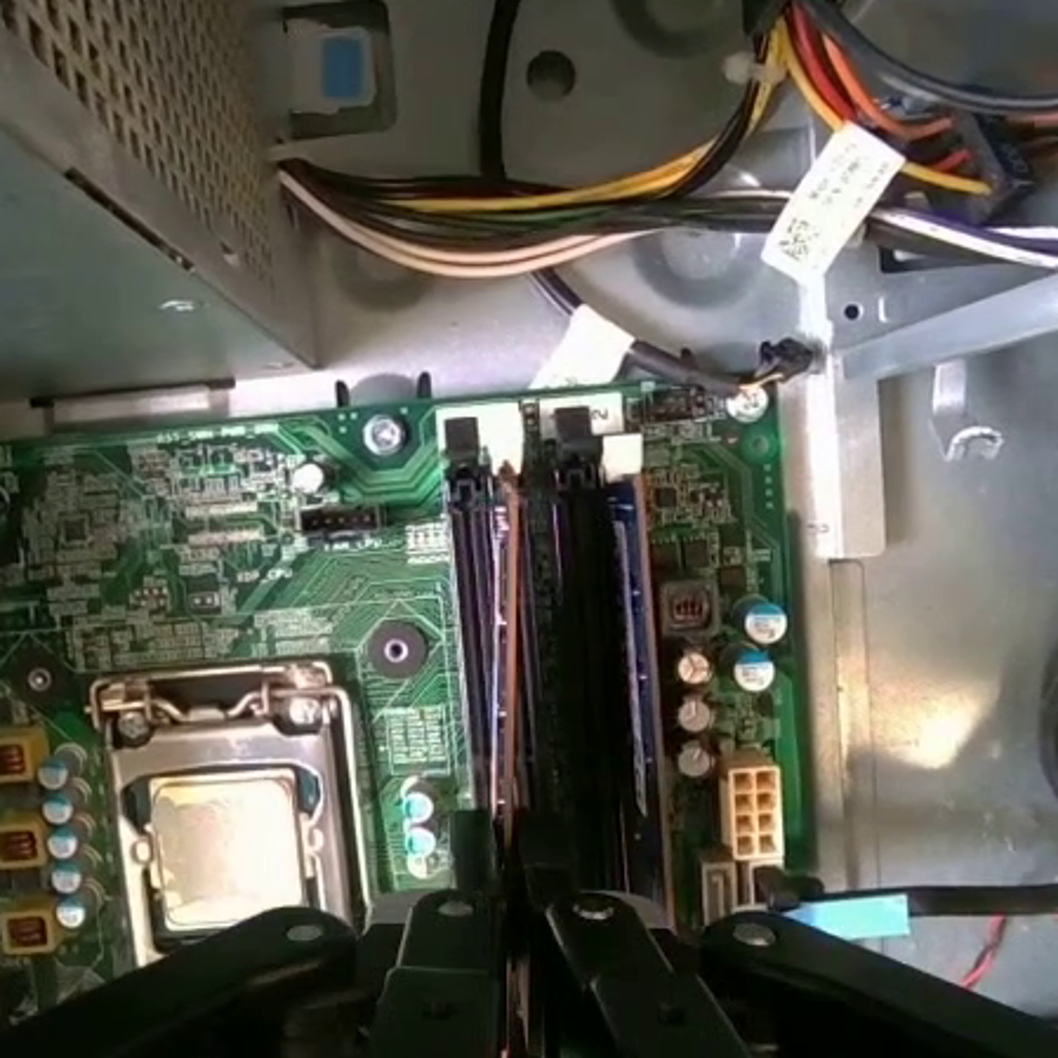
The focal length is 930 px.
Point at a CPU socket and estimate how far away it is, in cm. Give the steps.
Location: (234, 759)
Edge pixels: (116, 822), (357, 779)
Size in the image = √((357 − 116)² + (822 − 779)²) = 245 px
Physical size ≈ 5.1 cm
Distance = focal length × physical size ÷ size in the image = 930 × 5.1 ÷ 245 = 19.4 cm
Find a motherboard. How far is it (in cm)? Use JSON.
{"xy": [41, 712], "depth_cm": 19.4}
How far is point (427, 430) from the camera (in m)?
0.187
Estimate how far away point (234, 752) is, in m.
0.189
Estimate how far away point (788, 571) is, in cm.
18.7
